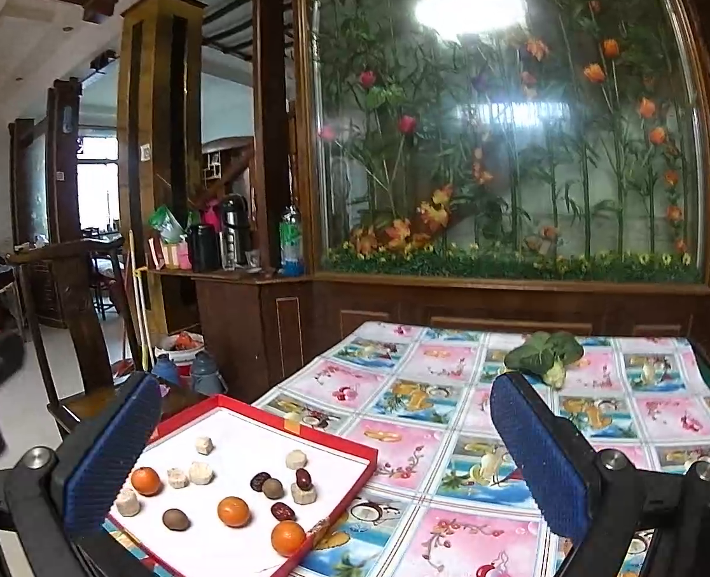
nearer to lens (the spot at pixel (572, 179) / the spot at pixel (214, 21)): the spot at pixel (572, 179)
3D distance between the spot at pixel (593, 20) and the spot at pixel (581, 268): 1.05 m
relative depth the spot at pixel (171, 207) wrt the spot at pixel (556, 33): 0.97 m
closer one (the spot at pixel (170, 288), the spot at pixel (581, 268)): the spot at pixel (581, 268)
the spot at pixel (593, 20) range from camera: 1.11 m
